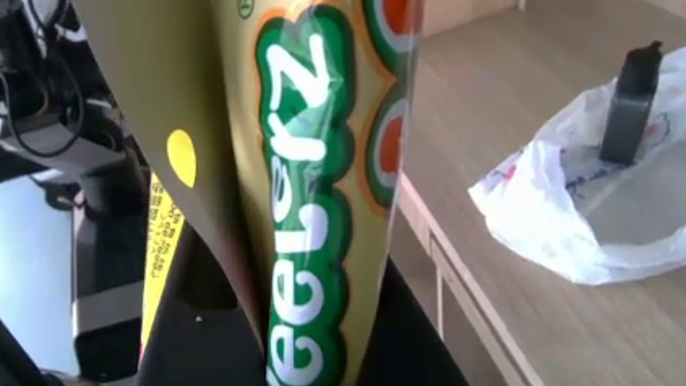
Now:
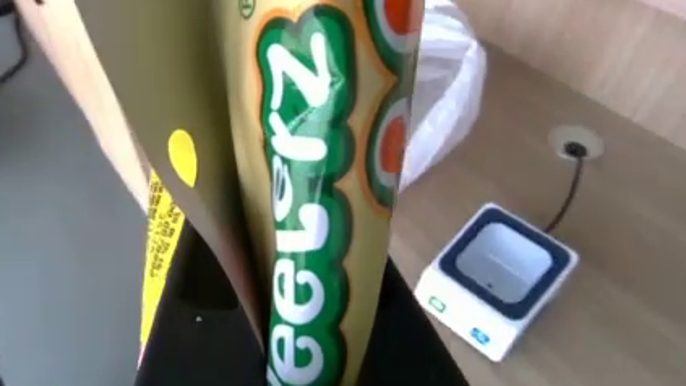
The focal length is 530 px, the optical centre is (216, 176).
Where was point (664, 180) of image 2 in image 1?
out of view
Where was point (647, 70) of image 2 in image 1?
out of view
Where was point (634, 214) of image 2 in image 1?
out of view
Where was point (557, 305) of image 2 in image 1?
out of view
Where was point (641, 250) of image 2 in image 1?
out of view
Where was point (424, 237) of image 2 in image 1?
out of view
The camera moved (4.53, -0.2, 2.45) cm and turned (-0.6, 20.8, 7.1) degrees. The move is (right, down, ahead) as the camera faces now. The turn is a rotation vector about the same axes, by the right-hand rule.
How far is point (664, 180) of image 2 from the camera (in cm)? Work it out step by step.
Match in image 1: out of view, so can't triangulate
Depth by eye ≈ 60.3 cm
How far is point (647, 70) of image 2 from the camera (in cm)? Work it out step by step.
Match in image 1: out of view, so can't triangulate
Depth by eye ≈ 56.6 cm
